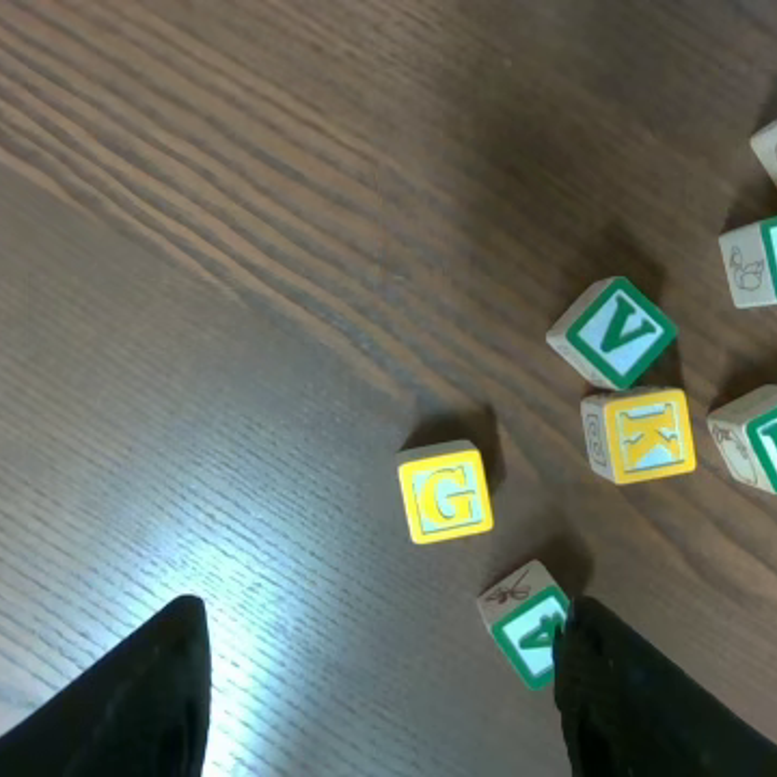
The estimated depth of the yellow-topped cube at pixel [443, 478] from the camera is 25 cm.
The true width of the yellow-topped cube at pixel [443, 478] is 3 cm.
